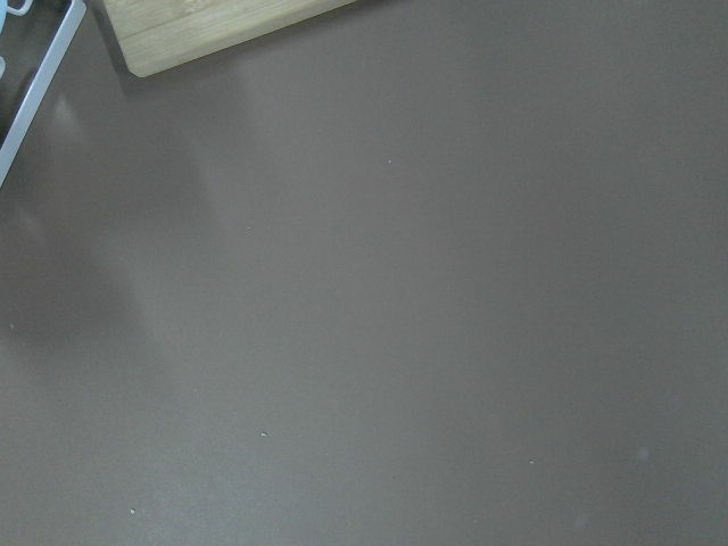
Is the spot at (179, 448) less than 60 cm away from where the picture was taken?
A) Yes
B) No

A) Yes

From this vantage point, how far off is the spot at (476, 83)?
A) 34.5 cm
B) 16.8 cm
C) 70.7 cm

A) 34.5 cm

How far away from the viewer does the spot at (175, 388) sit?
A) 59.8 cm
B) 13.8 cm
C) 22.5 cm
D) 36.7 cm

D) 36.7 cm

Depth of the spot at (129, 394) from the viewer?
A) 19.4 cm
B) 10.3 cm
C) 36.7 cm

C) 36.7 cm

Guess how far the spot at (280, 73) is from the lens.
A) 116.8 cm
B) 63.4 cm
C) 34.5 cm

C) 34.5 cm

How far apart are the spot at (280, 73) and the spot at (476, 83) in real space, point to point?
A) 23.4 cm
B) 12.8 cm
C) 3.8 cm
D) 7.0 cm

B) 12.8 cm

